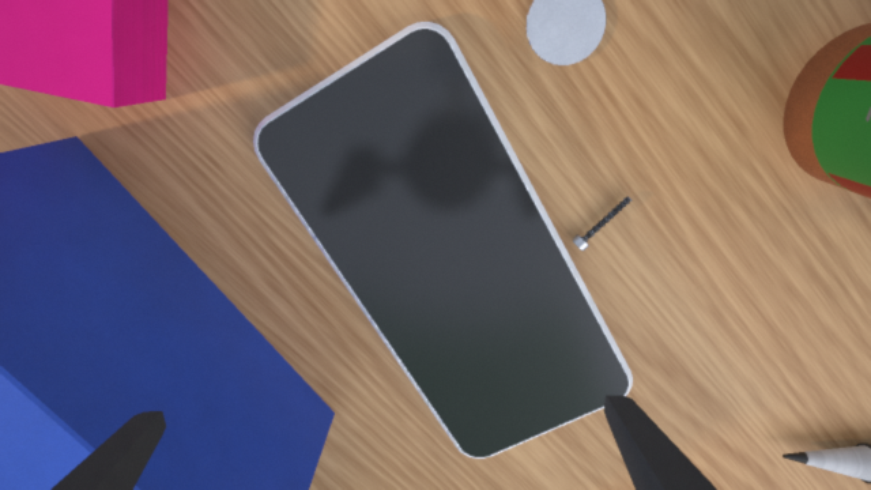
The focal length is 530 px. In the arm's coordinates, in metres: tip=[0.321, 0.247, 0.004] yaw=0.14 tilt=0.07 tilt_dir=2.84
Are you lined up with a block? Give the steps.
Block: at (86, 49)
Spot straight below the gripper: (413, 274)
Error right in the picture ≈ -0.085 m
Error up in the picture ≈ 0.076 m
Picture right, in the arm's axes = (cos(yaw), sin(yaw)) = (cos(0.14), sin(0.14)) = (0.990, 0.140)
Picture up, in the arm's axes = (-sin(yaw), cos(yaw)) = (-0.140, 0.990)
Move = error right × picture right + error up × picture up = -0.085 × (0.990, 0.140) + 0.076 × (-0.140, 0.990) = (-0.095, 0.063) m
Goal = tip + move = (0.321, 0.247) + (-0.095, 0.063) = (0.226, 0.310) m
Length of the move = √((-0.095)² + 0.063²) = 0.114 m
Lined up (within 0.02 m)? 0.114 ≥ 0.02, so no
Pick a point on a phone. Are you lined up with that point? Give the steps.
Phone: at (444, 242)
Spot straight below the gripper: (413, 274)
Error right in the picture ≈ 0.011 m
Error up in the picture ≈ 0.012 m
Picture right, in the arm's axes = (cos(yaw), sin(yaw)) = (cos(0.14), sin(0.14)) = (0.990, 0.140)
Picture up, in the arm's axes = (-sin(yaw), cos(yaw)) = (-0.140, 0.990)
Move = error right × picture right + error up × picture up = 0.011 × (0.990, 0.140) + 0.012 × (-0.140, 0.990) = (0.009, 0.013) m
Goal = tip + move = (0.321, 0.247) + (0.009, 0.013) = (0.330, 0.260) m
Length of the move = √(0.009² + 0.013²) = 0.016 m
Lined up (within 0.02 m)? 0.016 < 0.02, so yes
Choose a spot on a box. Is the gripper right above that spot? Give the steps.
Box: at (131, 343)
Spot straight below the gripper: (413, 274)
Error right in the picture ≈ -0.078 m
Error up in the picture ≈ -0.003 m
Picture right, in the arm's axes = (cos(yaw), sin(yaw)) = (cos(0.14), sin(0.14)) = (0.990, 0.140)
Picture up, in the arm's axes = (-sin(yaw), cos(yaw)) = (-0.140, 0.990)
Move = error right × picture right + error up × picture up = -0.078 × (0.990, 0.140) + (-0.003) × (-0.140, 0.990) = (-0.077, -0.014) m
Goal = tip + move = (0.321, 0.247) + (-0.077, -0.014) = (0.244, 0.233) m
Length of the move = √((-0.077)² + (-0.014)²) = 0.078 m
Lined up (within 0.02 m)? 0.078 ≥ 0.02, so no
